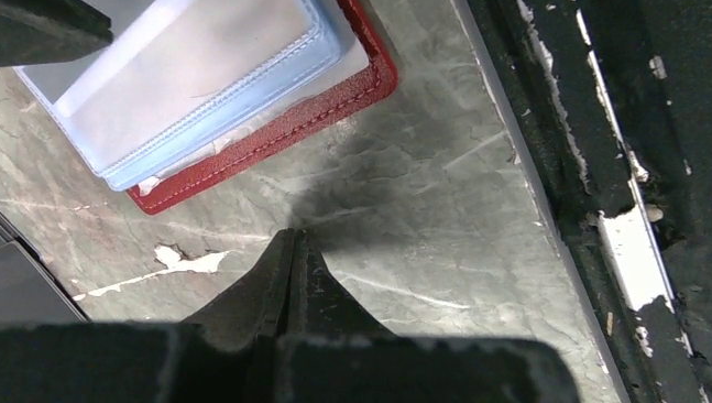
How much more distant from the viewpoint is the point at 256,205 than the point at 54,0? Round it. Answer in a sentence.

The depth of the point at 256,205 minus the depth of the point at 54,0 comes out to 7 cm.

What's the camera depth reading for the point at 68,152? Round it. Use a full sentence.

In this image, the depth of the point at 68,152 is roughly 16 cm.

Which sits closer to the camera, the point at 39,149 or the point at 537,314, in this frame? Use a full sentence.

Between the point at 39,149 and the point at 537,314, the one closer to the camera is the point at 537,314.

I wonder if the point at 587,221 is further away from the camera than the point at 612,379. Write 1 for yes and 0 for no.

0

